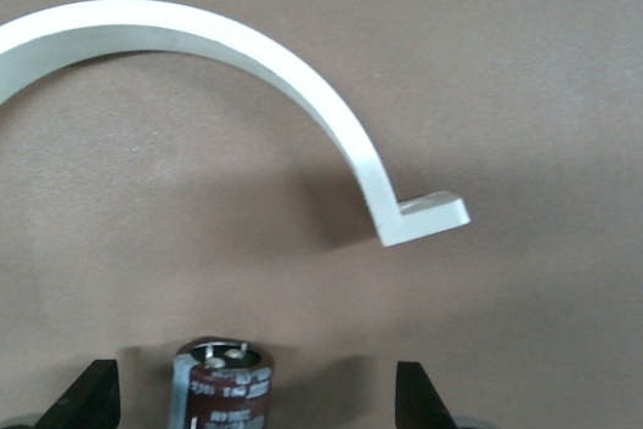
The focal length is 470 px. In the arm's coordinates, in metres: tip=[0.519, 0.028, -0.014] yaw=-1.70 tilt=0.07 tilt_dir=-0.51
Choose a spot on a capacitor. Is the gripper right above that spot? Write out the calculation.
Capacitor: at (221, 418)
Spot straight below the gripper: (257, 387)
Error right in the image ~ -0.009 m
Error up in the image ~ 0.005 m, ignoring height (the point only appears below the landing spot because of the viewpoint)
Image right, in the arm's axes = (cos(yaw), sin(yaw)) = (cos(-1.70), sin(-1.70)) = (-0.129, -0.992)
Image up, in the arm's axes = (-sin(yaw), cos(yaw)) = (0.992, -0.129)
Move = error right * image right + error up * image up = -0.009 * (-0.129, -0.992) + 0.005 * (0.992, -0.129) = (0.006, 0.008) m
New position = tip + move = (0.519, 0.028) + (0.006, 0.008) = (0.525, 0.036) m
Distance to move = sqrt(0.006**2 + 0.008**2) = 0.010 m
Lined up (within 0.02 m)? 0.010 < 0.02, so yes
